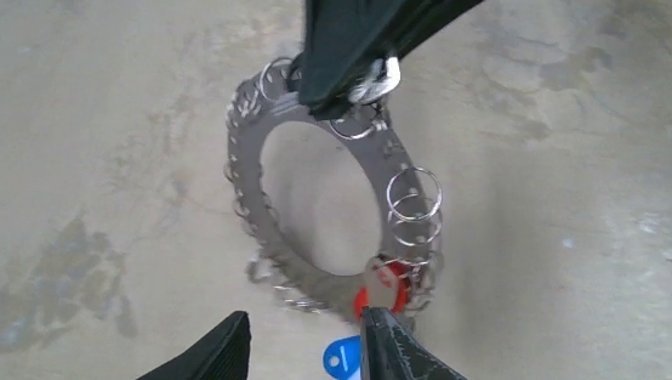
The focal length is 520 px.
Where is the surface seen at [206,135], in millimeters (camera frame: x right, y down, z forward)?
(-98, -41, 402)

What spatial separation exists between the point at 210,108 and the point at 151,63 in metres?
0.090

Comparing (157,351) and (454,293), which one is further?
(157,351)

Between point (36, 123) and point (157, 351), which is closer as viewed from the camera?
point (157, 351)

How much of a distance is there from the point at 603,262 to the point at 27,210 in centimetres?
41.0

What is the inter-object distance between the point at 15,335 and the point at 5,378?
2.9 centimetres

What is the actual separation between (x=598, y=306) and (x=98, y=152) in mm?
374

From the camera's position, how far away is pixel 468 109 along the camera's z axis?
35.4 cm

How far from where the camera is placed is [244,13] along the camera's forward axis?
0.465 meters

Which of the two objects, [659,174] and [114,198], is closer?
[659,174]

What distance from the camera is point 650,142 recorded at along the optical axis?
310 millimetres

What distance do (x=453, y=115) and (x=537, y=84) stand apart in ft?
0.195

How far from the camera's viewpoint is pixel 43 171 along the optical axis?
1.401 ft

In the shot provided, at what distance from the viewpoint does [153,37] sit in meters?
0.480

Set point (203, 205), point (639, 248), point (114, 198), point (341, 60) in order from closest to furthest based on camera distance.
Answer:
point (341, 60), point (639, 248), point (203, 205), point (114, 198)

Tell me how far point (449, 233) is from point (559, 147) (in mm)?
89

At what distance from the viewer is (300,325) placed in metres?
0.304

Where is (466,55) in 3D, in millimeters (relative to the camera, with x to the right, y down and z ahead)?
(93, -95, 380)

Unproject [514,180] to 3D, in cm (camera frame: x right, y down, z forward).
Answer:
(10.9, -0.6, 31.9)

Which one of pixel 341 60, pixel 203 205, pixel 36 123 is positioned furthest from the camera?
pixel 36 123

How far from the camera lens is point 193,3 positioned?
0.491 metres

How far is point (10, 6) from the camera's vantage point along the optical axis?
1.865ft

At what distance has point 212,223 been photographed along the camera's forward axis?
35.8 cm
